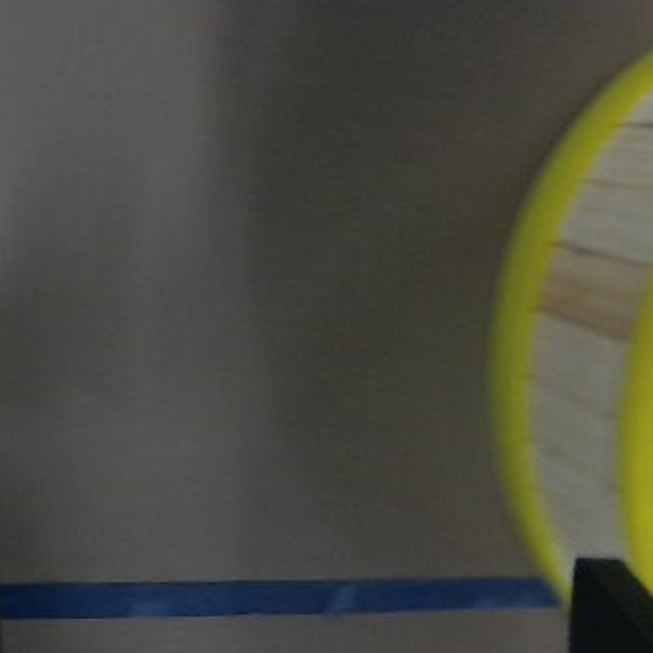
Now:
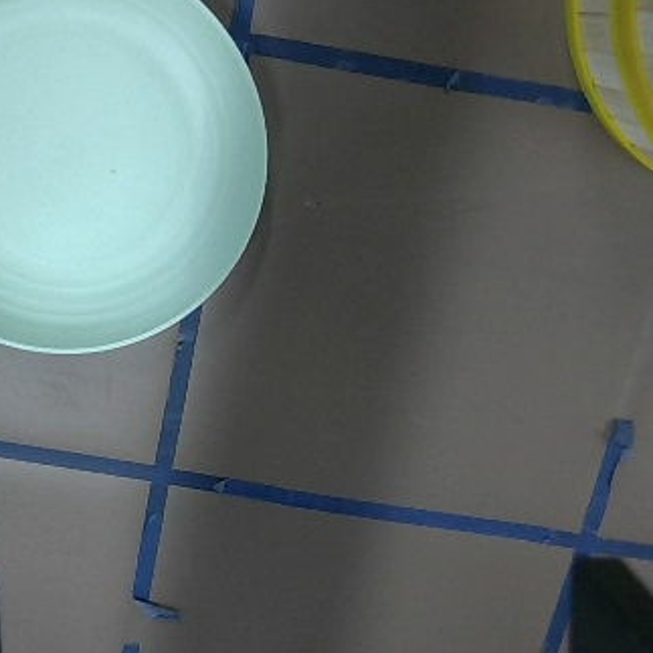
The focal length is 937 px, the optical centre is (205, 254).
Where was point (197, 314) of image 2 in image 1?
out of view
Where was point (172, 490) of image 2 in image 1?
out of view
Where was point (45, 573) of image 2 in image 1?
out of view
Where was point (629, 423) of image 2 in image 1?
out of view
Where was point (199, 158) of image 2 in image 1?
out of view
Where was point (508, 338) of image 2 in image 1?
out of view
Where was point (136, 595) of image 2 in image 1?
out of view
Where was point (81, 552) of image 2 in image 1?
out of view
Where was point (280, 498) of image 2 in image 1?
out of view
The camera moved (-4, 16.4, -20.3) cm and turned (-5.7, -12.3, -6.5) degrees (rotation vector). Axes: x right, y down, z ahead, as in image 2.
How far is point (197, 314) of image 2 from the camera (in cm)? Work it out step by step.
Match in image 1: out of view, so can't triangulate
Depth by eye ≈ 49.5 cm
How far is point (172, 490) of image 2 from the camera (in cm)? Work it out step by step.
Match in image 1: out of view, so can't triangulate
Depth by eye ≈ 52.3 cm
